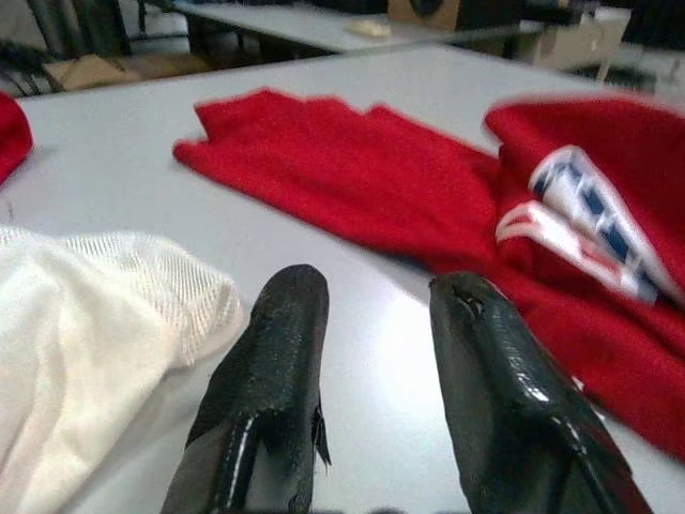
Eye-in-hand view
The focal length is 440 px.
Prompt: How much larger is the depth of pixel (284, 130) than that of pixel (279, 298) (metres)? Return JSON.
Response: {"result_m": 0.315}

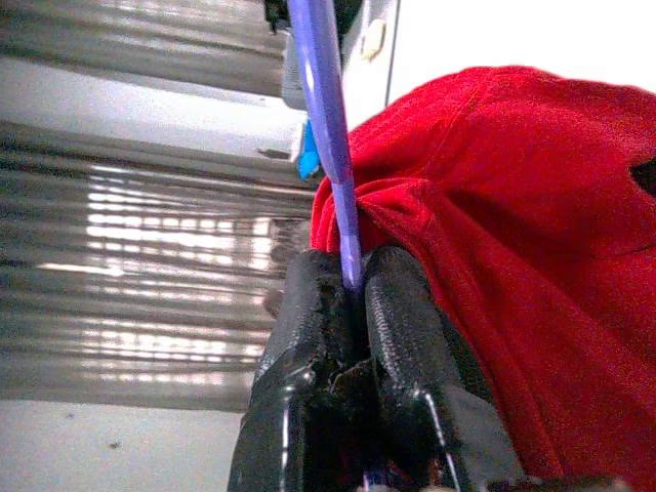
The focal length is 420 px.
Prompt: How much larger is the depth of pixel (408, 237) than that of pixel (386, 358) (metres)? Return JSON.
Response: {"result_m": 0.037}

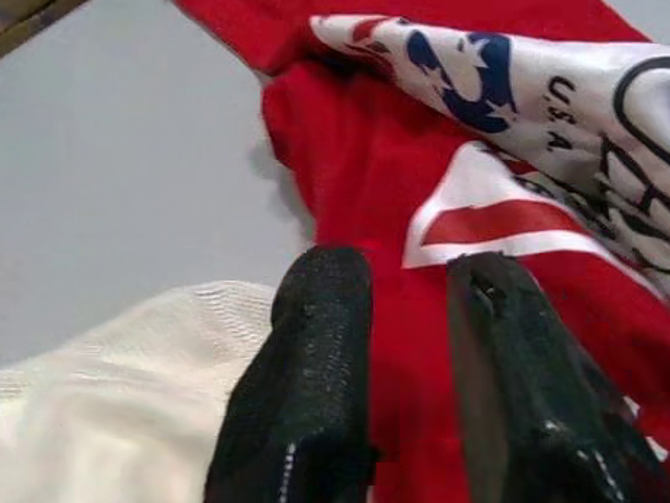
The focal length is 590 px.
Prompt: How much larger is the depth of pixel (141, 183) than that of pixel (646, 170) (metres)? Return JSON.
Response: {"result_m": 0.164}

